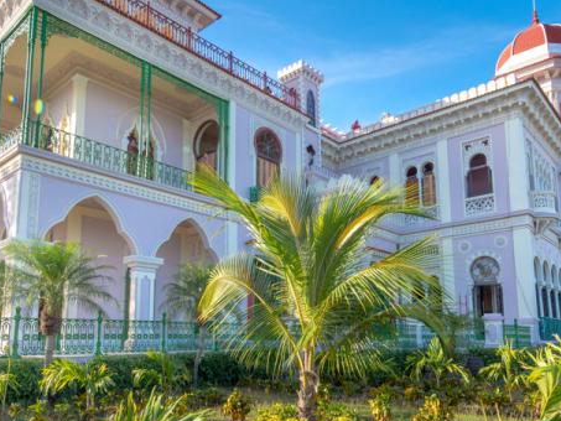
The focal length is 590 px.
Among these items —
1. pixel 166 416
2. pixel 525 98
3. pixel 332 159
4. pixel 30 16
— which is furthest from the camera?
pixel 332 159

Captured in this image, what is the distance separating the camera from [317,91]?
22.2 metres

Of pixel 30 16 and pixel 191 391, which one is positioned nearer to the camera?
pixel 191 391

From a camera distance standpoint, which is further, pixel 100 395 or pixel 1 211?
pixel 1 211

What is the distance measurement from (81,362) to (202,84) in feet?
25.5

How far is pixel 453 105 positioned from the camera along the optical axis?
19.4m

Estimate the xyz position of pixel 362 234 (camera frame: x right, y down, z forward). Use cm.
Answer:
(82, 24, 610)

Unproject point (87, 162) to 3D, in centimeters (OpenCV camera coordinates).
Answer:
(-394, -97, 1178)

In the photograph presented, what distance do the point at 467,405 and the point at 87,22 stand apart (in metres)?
10.4

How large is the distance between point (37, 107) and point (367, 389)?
8.11 meters

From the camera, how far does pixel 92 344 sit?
10.5 m

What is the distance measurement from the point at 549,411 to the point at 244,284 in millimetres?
3036

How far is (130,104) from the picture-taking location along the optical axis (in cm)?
1526

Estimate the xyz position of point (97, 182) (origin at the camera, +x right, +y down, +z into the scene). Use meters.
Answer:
(-3.80, -0.58, 11.98)

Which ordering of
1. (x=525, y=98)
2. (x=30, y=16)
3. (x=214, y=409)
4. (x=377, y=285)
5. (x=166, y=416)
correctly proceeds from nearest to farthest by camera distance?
(x=166, y=416) → (x=377, y=285) → (x=214, y=409) → (x=30, y=16) → (x=525, y=98)

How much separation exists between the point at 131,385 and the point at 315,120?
542 inches

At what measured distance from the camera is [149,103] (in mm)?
13453

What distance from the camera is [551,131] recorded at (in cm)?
2128

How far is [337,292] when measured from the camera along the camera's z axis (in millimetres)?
5670

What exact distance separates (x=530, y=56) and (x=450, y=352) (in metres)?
16.6

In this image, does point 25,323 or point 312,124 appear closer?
point 25,323

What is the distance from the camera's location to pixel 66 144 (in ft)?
42.8

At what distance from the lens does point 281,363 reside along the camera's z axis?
23.8ft
